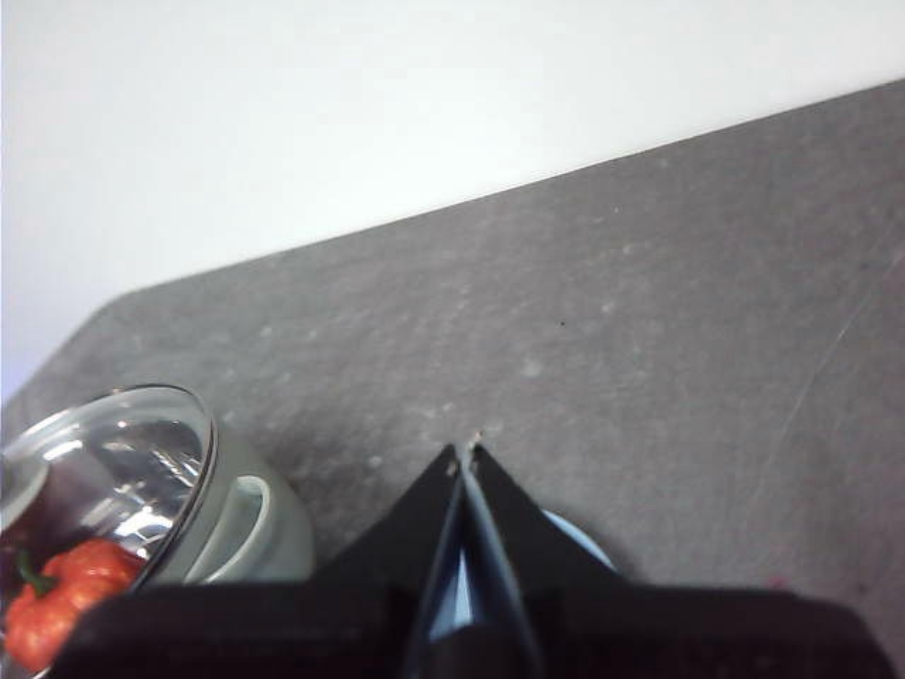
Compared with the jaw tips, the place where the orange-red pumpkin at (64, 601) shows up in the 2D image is lower.
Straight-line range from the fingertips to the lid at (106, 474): 0.42 metres.
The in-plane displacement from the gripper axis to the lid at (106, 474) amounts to 0.25 metres to the left and 0.18 metres down.
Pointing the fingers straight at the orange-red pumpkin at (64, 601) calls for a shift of 0.22 metres to the left and 0.20 metres down.
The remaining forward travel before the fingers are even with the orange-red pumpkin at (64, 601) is 0.17 metres.
